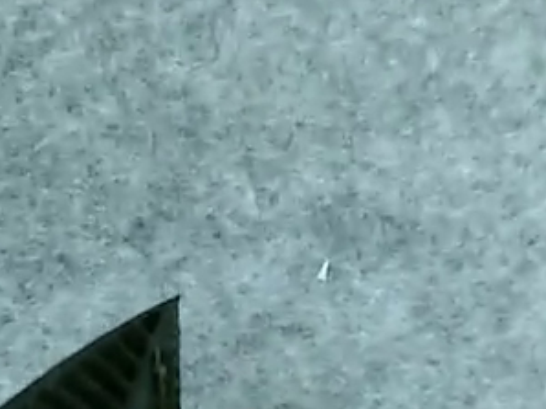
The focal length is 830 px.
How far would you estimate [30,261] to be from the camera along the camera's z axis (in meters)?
0.134

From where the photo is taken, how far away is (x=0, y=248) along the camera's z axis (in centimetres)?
13.3

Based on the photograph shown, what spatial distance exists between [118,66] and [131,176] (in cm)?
1.8

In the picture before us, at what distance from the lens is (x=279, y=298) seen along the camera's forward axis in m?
0.139

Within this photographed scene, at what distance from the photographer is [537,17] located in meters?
0.122

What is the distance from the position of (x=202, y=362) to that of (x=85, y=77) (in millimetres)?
53

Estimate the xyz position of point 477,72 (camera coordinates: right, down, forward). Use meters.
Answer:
(0.030, -0.019, 0.125)

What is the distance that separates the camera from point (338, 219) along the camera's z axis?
13.3 centimetres

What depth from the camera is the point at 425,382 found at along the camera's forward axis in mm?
147

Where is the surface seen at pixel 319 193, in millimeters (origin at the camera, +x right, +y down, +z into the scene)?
(7, -2, 131)

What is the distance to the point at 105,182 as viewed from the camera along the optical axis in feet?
0.421

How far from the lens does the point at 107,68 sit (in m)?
0.120

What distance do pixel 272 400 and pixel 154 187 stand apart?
0.045 m
